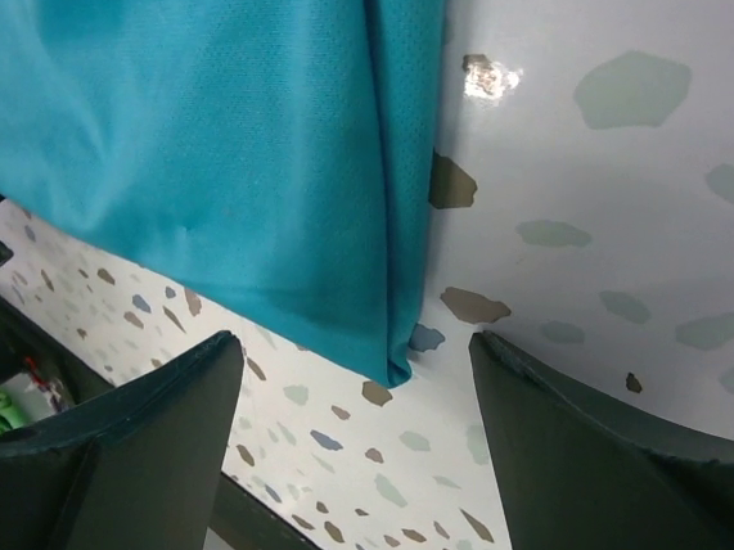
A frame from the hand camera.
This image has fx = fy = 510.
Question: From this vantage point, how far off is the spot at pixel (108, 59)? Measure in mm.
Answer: 160 millimetres

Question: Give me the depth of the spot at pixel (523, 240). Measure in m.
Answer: 0.125 metres

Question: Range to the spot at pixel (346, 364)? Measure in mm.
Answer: 167 millimetres

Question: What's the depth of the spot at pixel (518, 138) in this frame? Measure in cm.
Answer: 11.3 centimetres

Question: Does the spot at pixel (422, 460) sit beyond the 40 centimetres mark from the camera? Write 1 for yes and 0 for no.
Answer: 0

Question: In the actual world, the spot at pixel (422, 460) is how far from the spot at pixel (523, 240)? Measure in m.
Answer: 0.114 metres

